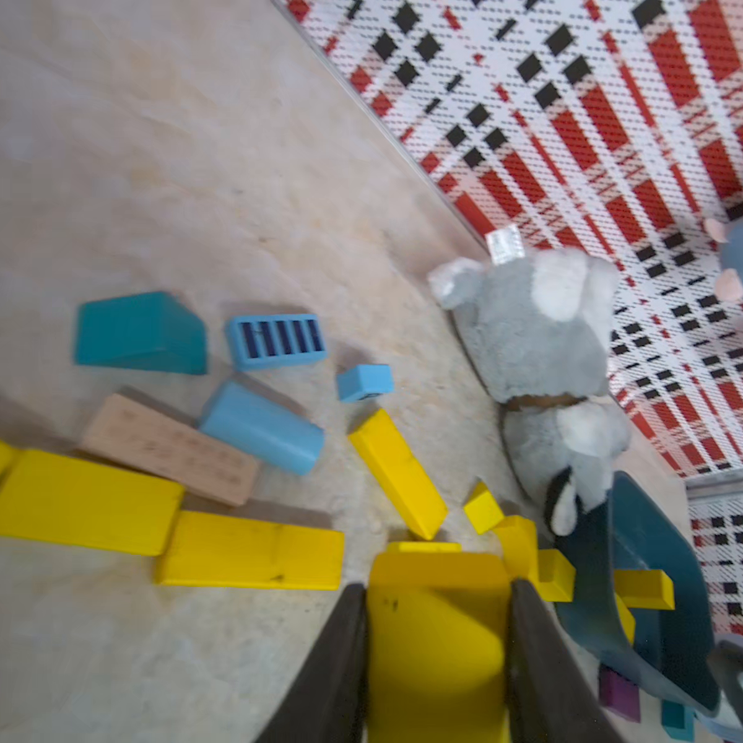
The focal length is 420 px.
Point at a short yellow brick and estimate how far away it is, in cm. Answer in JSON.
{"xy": [224, 550], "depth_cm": 20.1}
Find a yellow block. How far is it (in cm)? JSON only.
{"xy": [67, 501], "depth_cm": 16.7}
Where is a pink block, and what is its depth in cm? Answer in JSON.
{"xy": [616, 690], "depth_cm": 40.0}
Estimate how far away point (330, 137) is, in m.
0.37
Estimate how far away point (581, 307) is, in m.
0.38
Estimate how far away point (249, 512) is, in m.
0.23
